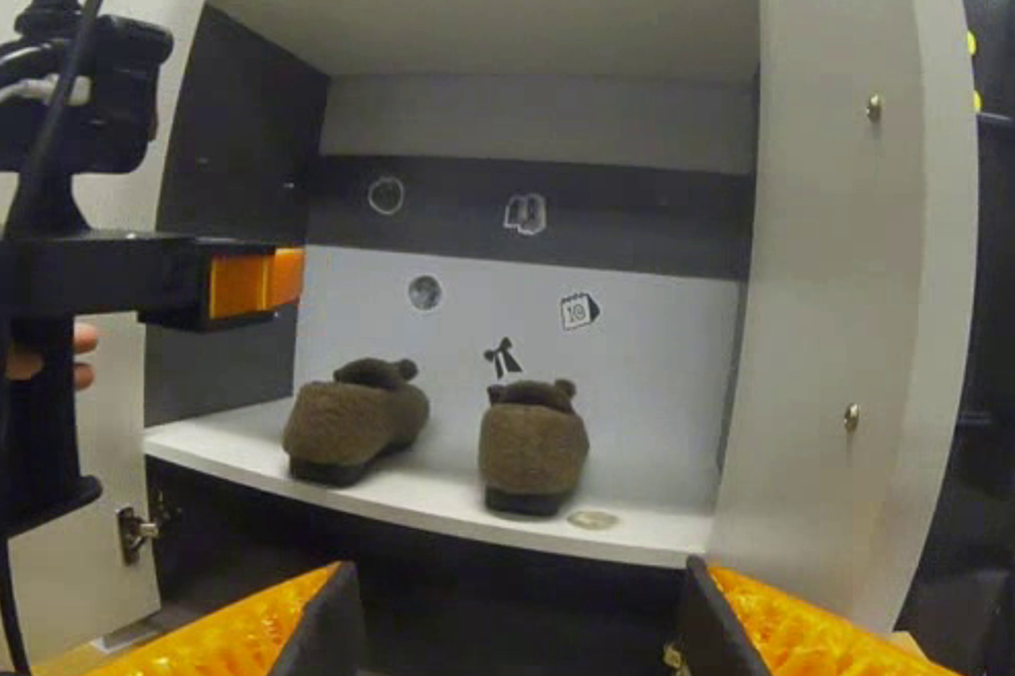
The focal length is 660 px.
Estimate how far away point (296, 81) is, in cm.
67.9
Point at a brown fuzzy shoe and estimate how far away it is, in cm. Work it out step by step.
Position in the image: (529, 434)
Opposite edges: (479, 446), (588, 446)
Apparent size = 588 - 479 = 109 px
Physical size ~ 8.0 cm
Depth = focal length * physical size / apparent size = 660 * 8.0 / 109 = 48.4 cm
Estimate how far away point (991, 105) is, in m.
0.91
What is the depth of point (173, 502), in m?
0.53
